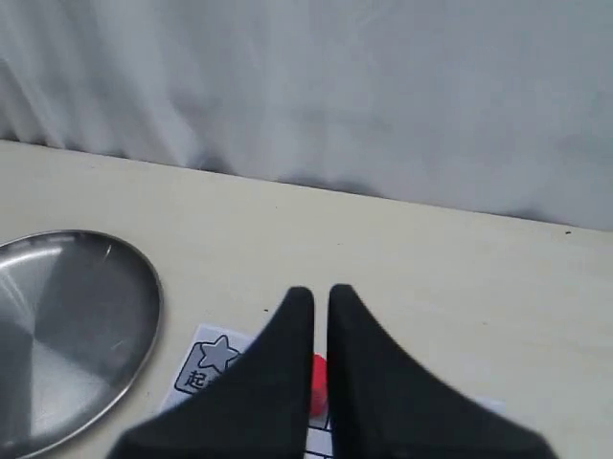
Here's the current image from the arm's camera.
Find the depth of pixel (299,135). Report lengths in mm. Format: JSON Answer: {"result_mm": 590}
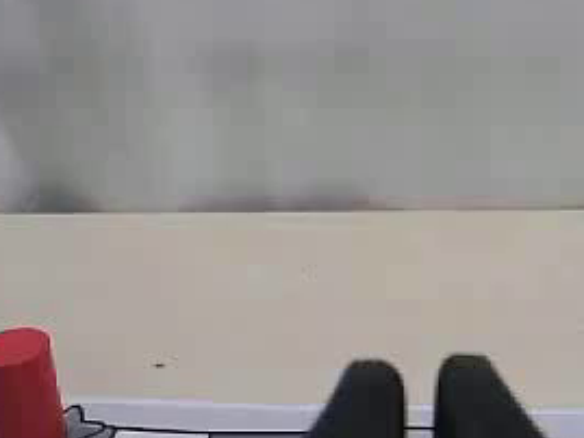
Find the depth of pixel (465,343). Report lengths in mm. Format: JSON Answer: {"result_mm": 567}
